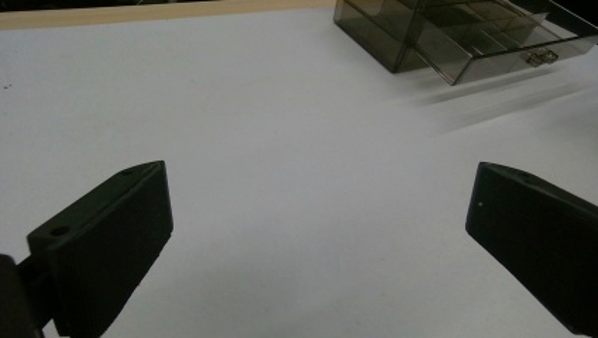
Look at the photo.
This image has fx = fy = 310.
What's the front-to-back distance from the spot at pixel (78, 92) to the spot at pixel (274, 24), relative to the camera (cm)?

12.9 centimetres

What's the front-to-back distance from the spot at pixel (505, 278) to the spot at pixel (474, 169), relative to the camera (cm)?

6.3 centimetres

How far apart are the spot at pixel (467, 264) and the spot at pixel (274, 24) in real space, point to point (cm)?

34.3 centimetres

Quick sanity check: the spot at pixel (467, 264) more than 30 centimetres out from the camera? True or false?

false

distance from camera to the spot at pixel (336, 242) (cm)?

19.7 centimetres

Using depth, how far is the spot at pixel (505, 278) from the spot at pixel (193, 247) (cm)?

19.7 centimetres

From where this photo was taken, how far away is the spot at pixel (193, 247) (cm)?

18.3 centimetres

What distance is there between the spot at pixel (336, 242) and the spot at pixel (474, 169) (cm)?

14.6 centimetres

